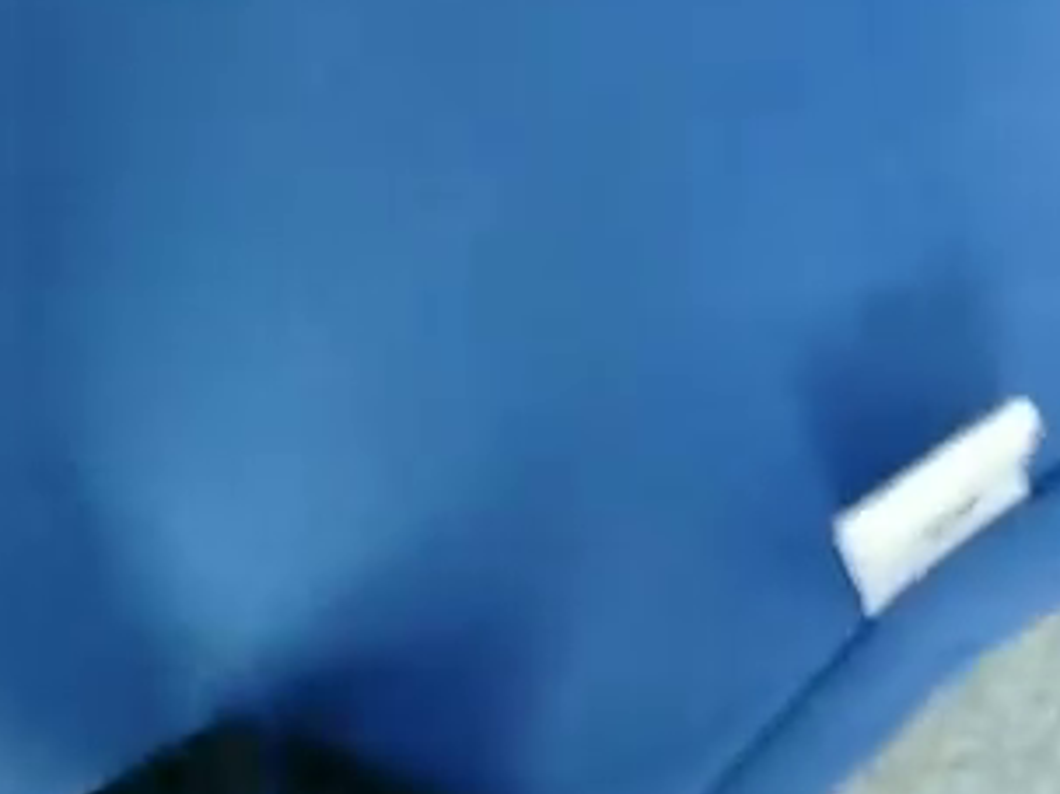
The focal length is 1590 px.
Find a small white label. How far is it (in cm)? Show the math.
Position in the image: (942, 508)
Edge pixels: (847, 574), (1041, 420)
Apparent span = sqrt((1041 - 847)^2 + (574 - 420)^2) = 248 px
True span ≈ 1.9 cm
Distance = focal length * true span / apparent span = 1590 * 1.9 / 248 = 12.2 cm
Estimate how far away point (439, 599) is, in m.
0.130
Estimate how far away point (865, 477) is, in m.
0.122
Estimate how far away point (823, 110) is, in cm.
10.4
